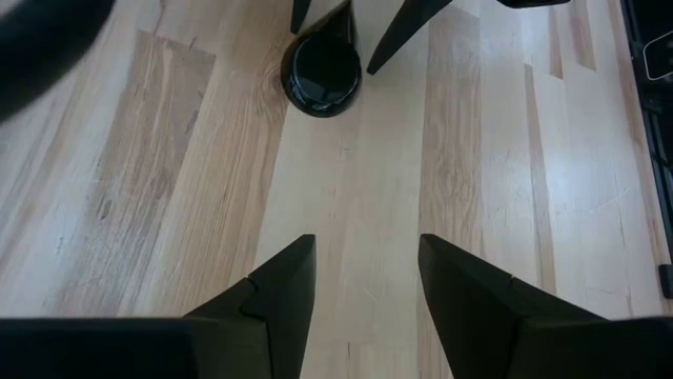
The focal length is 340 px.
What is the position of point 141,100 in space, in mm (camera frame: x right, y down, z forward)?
(-98, -46, 167)

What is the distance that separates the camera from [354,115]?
0.21m

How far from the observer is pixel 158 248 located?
0.497 feet

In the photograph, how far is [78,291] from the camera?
0.452ft

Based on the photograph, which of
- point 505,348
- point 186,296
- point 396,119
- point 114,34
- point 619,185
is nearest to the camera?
point 505,348

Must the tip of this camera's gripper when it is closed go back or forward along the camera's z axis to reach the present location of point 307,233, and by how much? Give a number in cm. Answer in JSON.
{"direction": "forward", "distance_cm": 6.7}

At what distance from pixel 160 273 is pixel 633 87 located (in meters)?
0.43

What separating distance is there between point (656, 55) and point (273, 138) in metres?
0.37

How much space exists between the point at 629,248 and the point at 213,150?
12.03 inches

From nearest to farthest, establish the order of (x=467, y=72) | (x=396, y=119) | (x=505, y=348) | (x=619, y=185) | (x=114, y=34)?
1. (x=505, y=348)
2. (x=114, y=34)
3. (x=396, y=119)
4. (x=467, y=72)
5. (x=619, y=185)

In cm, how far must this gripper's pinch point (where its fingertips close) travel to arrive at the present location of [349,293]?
7.3

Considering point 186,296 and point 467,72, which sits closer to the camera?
point 186,296

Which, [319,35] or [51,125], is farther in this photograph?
[319,35]

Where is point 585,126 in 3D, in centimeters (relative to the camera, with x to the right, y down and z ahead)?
(20.6, -5.5, 28.1)

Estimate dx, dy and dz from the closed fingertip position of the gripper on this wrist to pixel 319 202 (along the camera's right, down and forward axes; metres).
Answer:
(-0.021, -0.014, 0.074)

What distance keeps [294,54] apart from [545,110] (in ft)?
0.68

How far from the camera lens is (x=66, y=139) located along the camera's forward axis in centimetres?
15.2

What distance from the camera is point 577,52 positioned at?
30.9 cm

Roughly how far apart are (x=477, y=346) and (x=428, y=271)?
1.11 inches

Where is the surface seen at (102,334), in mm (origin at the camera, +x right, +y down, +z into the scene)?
(-24, 15, 35)

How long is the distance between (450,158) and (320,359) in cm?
14.4

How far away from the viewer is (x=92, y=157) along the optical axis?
0.502 feet

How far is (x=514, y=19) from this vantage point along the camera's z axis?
0.29 meters

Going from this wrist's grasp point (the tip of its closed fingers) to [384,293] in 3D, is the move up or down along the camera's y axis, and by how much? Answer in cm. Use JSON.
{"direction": "down", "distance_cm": 3.4}

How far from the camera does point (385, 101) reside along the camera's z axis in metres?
0.22

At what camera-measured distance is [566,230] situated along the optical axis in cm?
24.0

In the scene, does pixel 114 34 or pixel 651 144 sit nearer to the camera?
pixel 114 34
